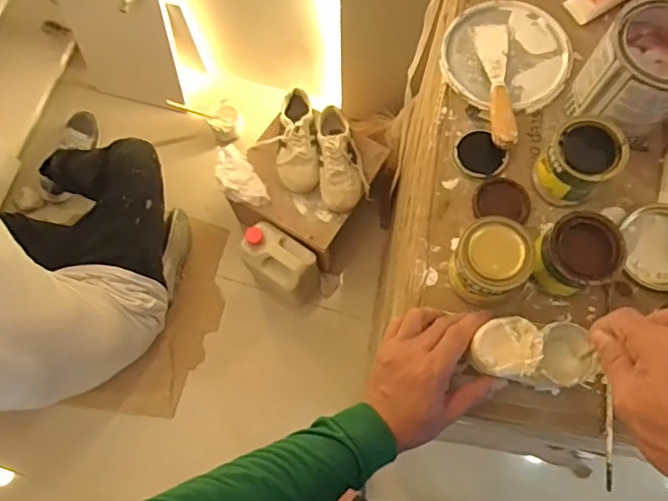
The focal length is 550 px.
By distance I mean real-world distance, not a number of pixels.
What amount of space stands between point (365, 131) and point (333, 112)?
0.177m

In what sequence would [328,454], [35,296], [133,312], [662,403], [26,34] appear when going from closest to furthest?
1. [662,403]
2. [328,454]
3. [35,296]
4. [133,312]
5. [26,34]

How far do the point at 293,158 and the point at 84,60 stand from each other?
2.292 ft

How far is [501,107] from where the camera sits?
2.013ft

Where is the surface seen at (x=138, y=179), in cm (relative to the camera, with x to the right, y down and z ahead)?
(-41.8, -15.1, 118.2)

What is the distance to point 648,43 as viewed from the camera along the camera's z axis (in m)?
0.562

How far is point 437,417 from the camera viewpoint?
516 mm

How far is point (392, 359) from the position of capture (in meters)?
0.535

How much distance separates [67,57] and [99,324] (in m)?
0.860

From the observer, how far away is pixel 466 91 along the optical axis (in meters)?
0.648

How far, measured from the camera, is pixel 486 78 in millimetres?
646

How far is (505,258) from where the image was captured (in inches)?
20.08

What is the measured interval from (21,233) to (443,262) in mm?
1018

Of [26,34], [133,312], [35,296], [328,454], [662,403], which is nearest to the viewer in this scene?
[662,403]

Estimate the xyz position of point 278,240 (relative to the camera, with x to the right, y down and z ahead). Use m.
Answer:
(-0.127, -0.023, 1.277)

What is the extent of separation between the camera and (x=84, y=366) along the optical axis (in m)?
1.121

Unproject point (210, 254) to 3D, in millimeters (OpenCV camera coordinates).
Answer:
(-333, 10, 1496)

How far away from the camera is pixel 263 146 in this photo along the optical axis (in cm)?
133.9

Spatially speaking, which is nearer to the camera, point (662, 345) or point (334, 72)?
point (662, 345)

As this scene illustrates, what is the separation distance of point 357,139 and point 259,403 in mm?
729

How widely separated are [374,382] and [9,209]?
1.368m

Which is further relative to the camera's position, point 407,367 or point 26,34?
point 26,34

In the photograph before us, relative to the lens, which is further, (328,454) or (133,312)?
(133,312)
